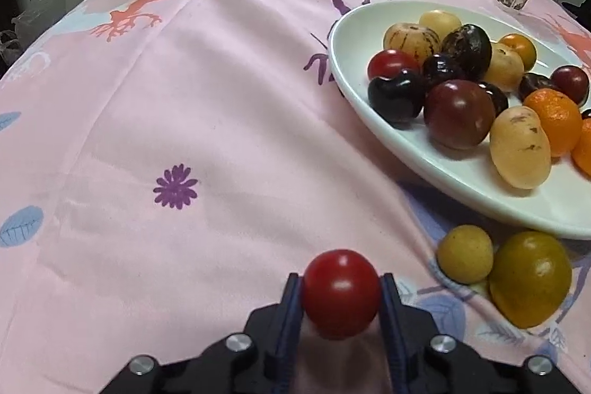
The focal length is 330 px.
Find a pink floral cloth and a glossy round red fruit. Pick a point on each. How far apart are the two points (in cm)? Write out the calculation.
Pink floral cloth: at (169, 155), depth: about 16.5 cm
Glossy round red fruit: at (340, 296), depth: about 10.5 cm
Offset across the image: about 11.1 cm
Depth offset = 16.5 - 10.5 = 6.0 cm
Straight-line distance = sqrt(offset across the image^2 + depth offset^2) = sqrt(11.1^2 + 6.0^2) = 12.6 cm
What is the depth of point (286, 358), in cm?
7.8
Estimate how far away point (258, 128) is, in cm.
18.3
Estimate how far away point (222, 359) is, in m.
0.071
